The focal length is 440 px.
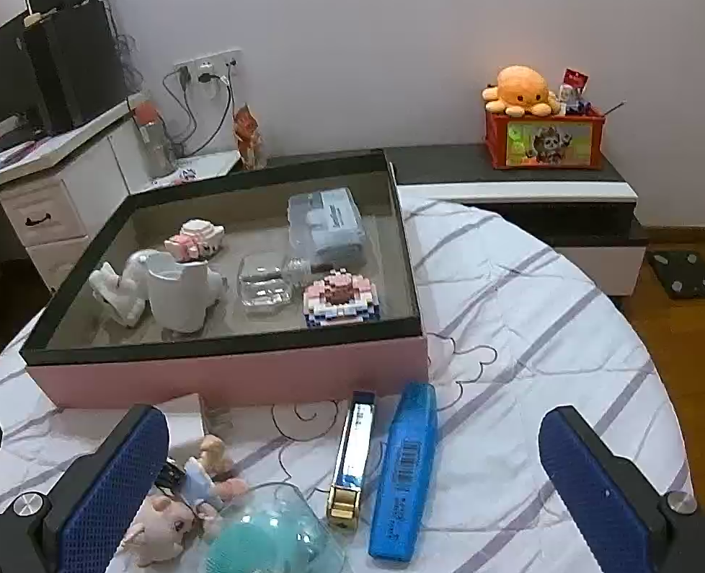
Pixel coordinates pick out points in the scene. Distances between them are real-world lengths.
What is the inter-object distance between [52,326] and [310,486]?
0.773 ft

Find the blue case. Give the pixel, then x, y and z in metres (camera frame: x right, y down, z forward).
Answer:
(404,471), at (0.026, 0.091, 0.206)

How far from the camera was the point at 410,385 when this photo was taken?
9.87 inches

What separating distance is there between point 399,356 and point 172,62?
1404mm

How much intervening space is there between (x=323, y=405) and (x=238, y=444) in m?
0.057

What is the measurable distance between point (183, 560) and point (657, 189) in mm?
1711

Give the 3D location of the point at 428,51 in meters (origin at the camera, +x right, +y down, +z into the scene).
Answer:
(0.224, -0.689, 1.167)

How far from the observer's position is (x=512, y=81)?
3.354 ft

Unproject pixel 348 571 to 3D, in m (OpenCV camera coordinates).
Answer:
(-0.002, 0.134, 0.180)

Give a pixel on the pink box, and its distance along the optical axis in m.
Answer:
[229, 366], 0.247 m

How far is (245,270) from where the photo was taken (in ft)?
1.121

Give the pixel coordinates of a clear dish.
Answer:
(269, 547)

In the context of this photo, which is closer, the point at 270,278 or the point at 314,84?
the point at 270,278

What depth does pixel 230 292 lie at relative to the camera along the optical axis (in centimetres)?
35.7

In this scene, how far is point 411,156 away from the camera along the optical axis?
50.28 inches

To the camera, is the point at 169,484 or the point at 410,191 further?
the point at 410,191

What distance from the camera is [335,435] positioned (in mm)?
246

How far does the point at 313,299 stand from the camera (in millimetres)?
300

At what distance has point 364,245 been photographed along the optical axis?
38.5 centimetres

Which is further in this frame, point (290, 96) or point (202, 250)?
point (290, 96)
